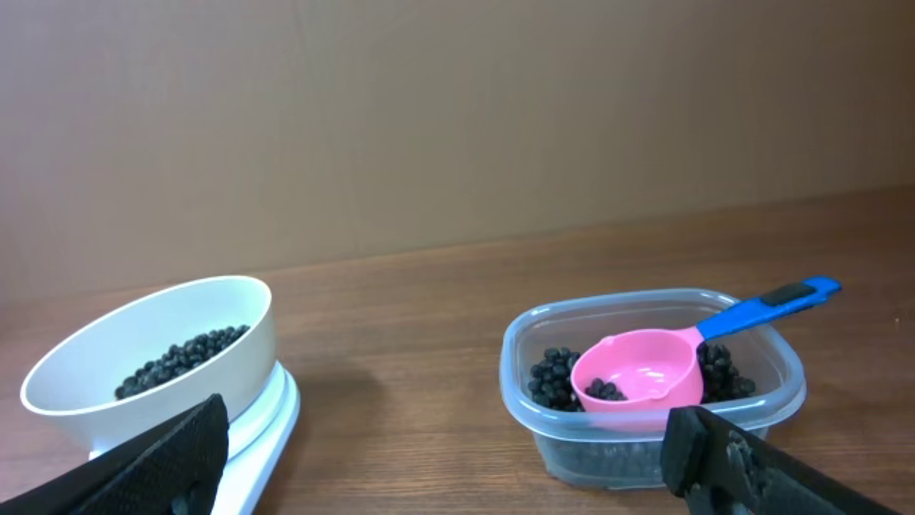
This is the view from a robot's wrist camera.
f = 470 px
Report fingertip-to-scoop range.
22.9 cm
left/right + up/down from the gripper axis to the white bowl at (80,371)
Left: 28.7 cm, down: 15.5 cm
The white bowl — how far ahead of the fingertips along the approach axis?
21.0 cm
